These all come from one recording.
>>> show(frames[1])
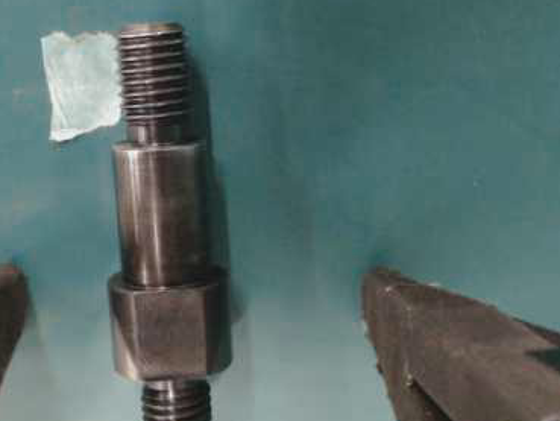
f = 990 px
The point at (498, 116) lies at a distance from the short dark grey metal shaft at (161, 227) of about 2 in.
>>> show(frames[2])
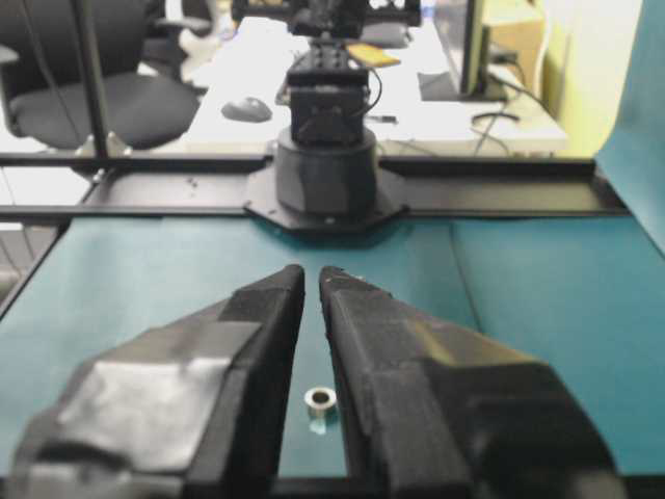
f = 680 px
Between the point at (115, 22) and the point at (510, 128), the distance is 51 in.
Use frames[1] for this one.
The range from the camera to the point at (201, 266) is 6 in.
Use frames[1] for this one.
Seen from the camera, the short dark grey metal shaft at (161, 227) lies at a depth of 6 in.
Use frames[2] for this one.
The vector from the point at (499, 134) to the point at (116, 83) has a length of 52 in.
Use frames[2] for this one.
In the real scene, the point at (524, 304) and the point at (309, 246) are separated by 8 in, point to point.
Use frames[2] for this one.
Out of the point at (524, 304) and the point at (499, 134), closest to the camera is the point at (524, 304).
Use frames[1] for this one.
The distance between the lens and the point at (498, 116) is 7 in.
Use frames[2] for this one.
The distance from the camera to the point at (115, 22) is 74 in.
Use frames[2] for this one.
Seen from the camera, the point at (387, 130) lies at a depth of 39 in.
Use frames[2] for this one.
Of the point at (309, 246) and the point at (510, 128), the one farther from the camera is the point at (510, 128).
